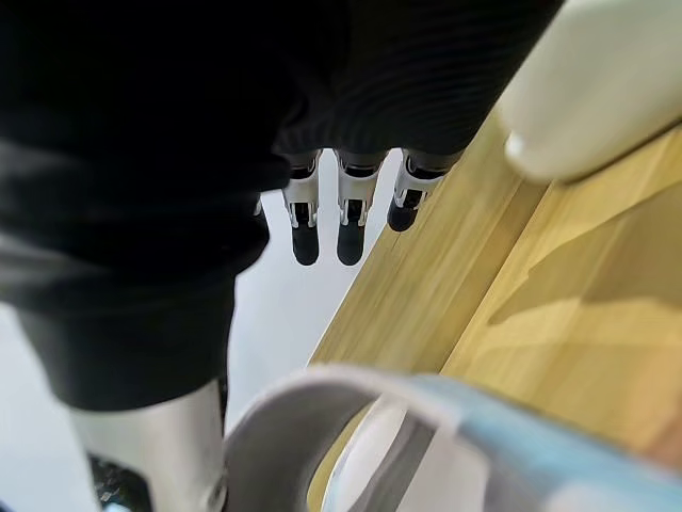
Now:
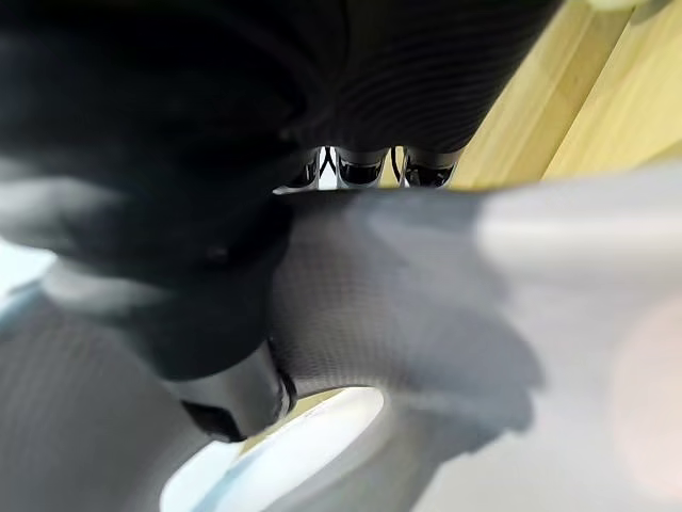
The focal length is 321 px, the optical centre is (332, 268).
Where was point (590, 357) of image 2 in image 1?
[479, 481]
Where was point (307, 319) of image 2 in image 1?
[289, 437]
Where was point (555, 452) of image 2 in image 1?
out of view
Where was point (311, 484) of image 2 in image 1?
out of view
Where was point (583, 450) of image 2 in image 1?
out of view
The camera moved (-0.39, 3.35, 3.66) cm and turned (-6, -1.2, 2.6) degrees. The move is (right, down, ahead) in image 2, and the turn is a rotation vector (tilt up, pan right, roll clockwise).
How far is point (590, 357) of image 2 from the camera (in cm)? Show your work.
Same point in image 1: (479, 481)
Lens distortion: small
With the camera's turn undone = (479, 481) rotated by (6, 1.2, -2.6) degrees = (487, 431)
Shift in x = 487 - 590 = -103 px
Pixels from centre = 487 - 332 = 155 px
Depth = (focal length * move right - pixels from centre * move ahead) / shift = (321 * (-0.39) - 155 * 3.66) / (-103) = (-125.19 - 567.3) / (-103) = -692.49 / (-103) = 6.7 cm
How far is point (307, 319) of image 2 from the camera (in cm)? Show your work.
Same point in image 1: (289, 437)
Lens distortion: small
With the camera's turn undone = (289, 437) rotated by (6, 1.2, -2.6) degrees = (304, 397)
Shift in y = 397 - 319 = 78 px
Pixels from centre = 397 - 268 = 129 px
Depth = (focal length * move down - pixels from centre * move ahead) / shift = (321 * 3.35 - 129 * 3.66) / 78 = (1075.35 - 472.14) / 78 = 603.21 / 78 = 7.7 cm
